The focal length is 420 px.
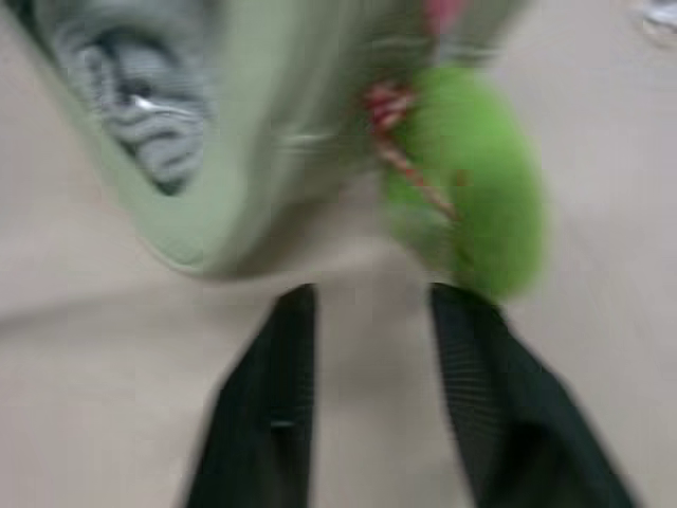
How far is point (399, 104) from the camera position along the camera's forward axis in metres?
0.078

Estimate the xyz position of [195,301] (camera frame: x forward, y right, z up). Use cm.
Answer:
(14.1, -4.6, -1.6)

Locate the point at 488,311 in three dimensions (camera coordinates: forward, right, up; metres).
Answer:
(0.076, 0.028, -0.011)

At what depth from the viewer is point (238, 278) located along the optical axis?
0.475ft

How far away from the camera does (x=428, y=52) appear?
0.079m

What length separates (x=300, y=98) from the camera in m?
0.077

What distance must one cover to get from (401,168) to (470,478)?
6.0cm

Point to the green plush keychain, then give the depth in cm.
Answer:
[465,181], 7.9 cm

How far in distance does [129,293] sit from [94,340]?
17mm

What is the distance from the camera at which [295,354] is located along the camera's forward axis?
2.87 inches

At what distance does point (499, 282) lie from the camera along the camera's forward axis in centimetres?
8.2

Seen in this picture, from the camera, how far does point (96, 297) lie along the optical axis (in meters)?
0.135

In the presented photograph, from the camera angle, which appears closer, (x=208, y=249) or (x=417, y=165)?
(x=417, y=165)

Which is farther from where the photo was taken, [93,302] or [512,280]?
[93,302]

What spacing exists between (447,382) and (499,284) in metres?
0.022

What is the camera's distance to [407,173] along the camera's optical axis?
0.282ft

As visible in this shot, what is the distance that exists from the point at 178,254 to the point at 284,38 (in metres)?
0.085
